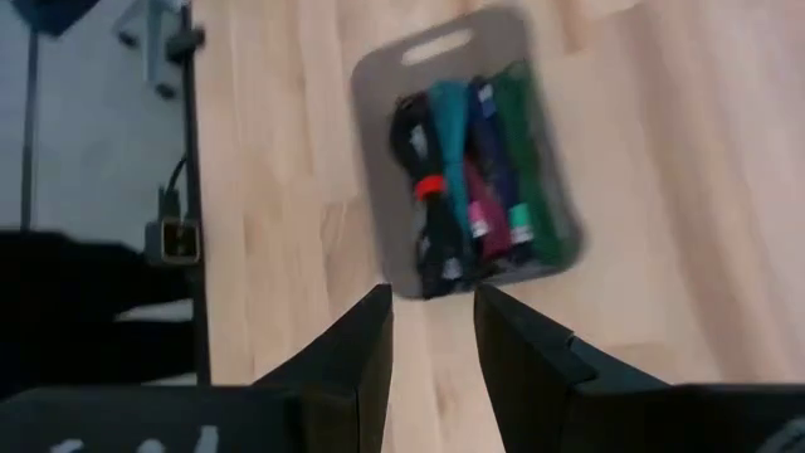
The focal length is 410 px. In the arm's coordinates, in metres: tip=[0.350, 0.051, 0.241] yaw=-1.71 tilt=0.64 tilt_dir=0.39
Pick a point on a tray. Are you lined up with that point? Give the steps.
Tray: pixel (376, 102)
Spot straight below the gripper: (517, 304)
Error right in the image ~ -0.124 m
Error up in the image ~ 0.199 m
Image right, in the arm's axes = (cos(yaw), sin(yaw)) = (cos(-1.71), sin(-1.71)) = (-0.139, -0.990)
Image up, in the arm's axes = (-sin(yaw), cos(yaw)) = (0.990, -0.139)
Move = error right * image right + error up * image up = -0.124 * (-0.139, -0.990) + 0.199 * (0.990, -0.139) = (0.214, 0.095) m
New position = tip + move = (0.350, 0.051) + (0.214, 0.095) = (0.564, 0.146) m
Distance to move = sqrt(0.214**2 + 0.095**2) = 0.234 m
Lined up (within 0.02 m)? 0.234 >= 0.02, so no
